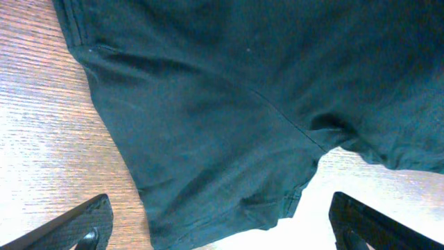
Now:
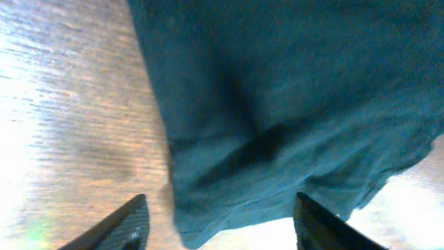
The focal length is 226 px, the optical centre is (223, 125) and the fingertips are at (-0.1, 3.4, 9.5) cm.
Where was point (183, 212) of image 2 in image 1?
[156, 235]
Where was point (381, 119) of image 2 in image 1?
[271, 155]
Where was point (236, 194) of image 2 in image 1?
[188, 217]
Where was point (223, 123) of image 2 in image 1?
[171, 173]
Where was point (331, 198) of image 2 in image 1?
[259, 211]
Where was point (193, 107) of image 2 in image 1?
[150, 167]
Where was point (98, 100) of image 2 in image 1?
[98, 171]
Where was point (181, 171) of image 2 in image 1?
[152, 207]
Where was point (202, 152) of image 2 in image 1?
[161, 193]
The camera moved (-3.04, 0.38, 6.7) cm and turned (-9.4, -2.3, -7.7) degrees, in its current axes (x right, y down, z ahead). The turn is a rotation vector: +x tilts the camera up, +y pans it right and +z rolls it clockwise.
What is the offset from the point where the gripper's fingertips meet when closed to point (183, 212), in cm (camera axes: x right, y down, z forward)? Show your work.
Same point in image 1: (156, 235)
Lens distortion: small
Without the rotation = (156, 235) rotated by (9.4, 2.3, 7.7) degrees = (159, 183)
Disparity in y = 183 - 212 = -29 px
Pixels from centre = 183 - 125 = 58 px
Depth = (focal length * move down - pixels from centre * move ahead) / disparity = (226 * 0.38 - 58 * 6.7) / (-29) = (85.88 - 388.6) / (-29) = -302.72 / (-29) = 10.4 cm
Right of the camera = (x - centre x) * depth / focal length = (183 - 223) * 10.4 / 226 = -1.8 cm
Down from the camera = (y - centre y) * depth / focal length = (212 - 125) * 10.4 / 226 = 4.0 cm
From the fingertips = (right, down, depth) - fingertips = (-1.8, 4.0, 10.4) - (-0.1, 3.4, 9.5) = (-1.7, 0.6, 0.9) cm
Is that point where the fingertips would close? maybe
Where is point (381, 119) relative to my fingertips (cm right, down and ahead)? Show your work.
Same point in image 1: (271, 155)
Lens distortion: small
Without the rotation = (271, 155) rotated by (9.4, 2.3, 7.7) degrees = (278, 125)
Disparity in x = 278 - 381 = -103 px
Pixels from centre = 278 - 223 = 55 px
Depth = (focal length * move right - pixels from centre * move ahead) / disparity = (226 * (-3.04) - 55 * 6.7) / (-103) = (-687.04 - 368.5) / (-103) = -1055.54 / (-103) = 10.2 cm
Right of the camera = (x - centre x) * depth / focal length = (381 - 223) * 10.2 / 226 = 7.1 cm
Down from the camera = (y - centre y) * depth / focal length = (119 - 125) * 10.2 / 226 = -0.3 cm
From the fingertips = (right, down, depth) - fingertips = (7.1, -0.3, 10.2) - (-0.1, 3.4, 9.5) = (7.2, -3.7, 0.7) cm
Is that point where the fingertips would close? no
